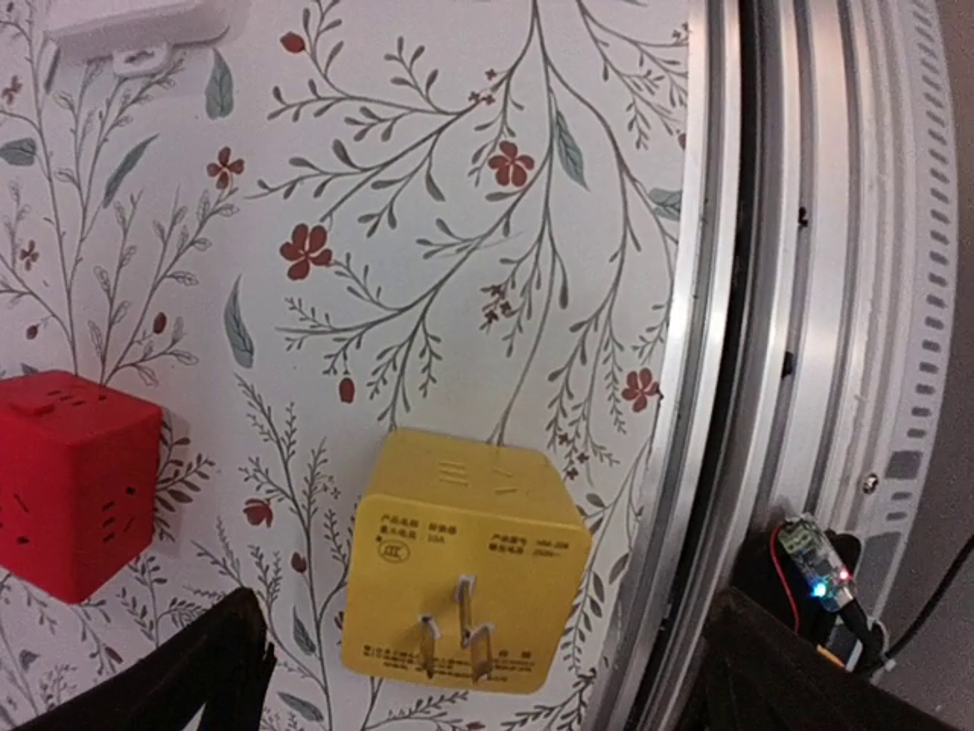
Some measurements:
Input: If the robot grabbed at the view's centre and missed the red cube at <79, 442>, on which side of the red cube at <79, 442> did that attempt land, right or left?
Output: right
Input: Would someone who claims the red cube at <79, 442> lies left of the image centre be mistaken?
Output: no
